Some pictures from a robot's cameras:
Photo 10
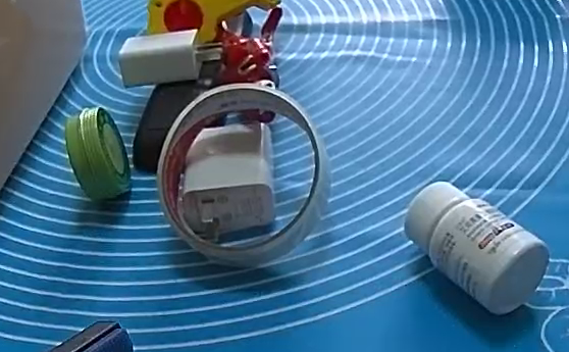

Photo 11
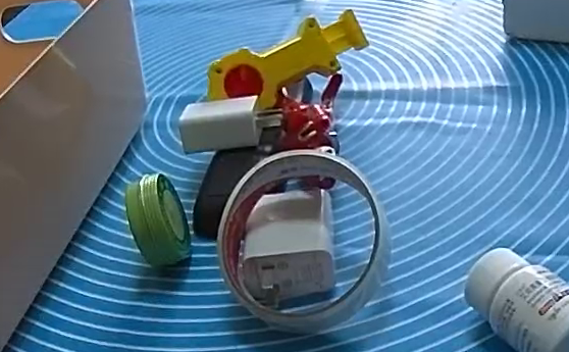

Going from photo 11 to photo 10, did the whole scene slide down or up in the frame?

Up.

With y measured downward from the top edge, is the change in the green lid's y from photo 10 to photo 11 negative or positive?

Positive.

